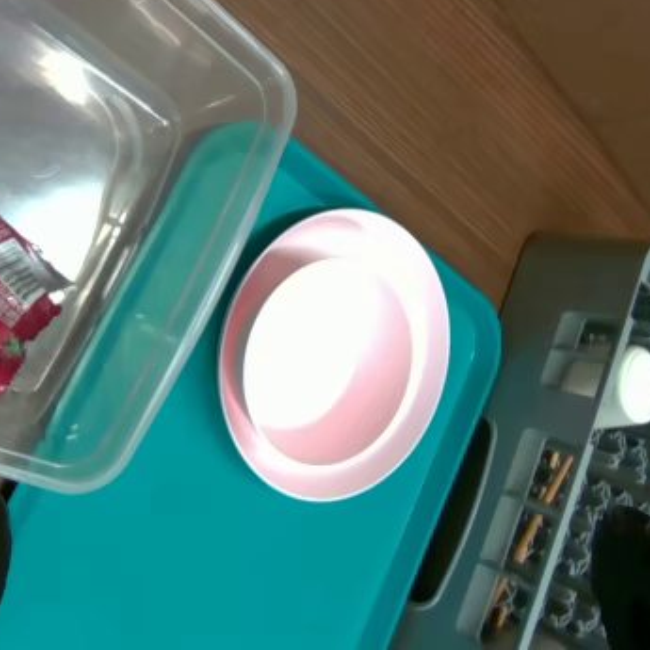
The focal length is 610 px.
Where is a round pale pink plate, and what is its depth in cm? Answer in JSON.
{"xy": [341, 234], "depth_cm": 38.7}
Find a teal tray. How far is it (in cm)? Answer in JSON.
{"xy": [181, 558], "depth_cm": 36.0}
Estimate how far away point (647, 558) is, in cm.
8.1
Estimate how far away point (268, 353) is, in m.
0.377
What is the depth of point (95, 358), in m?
0.306
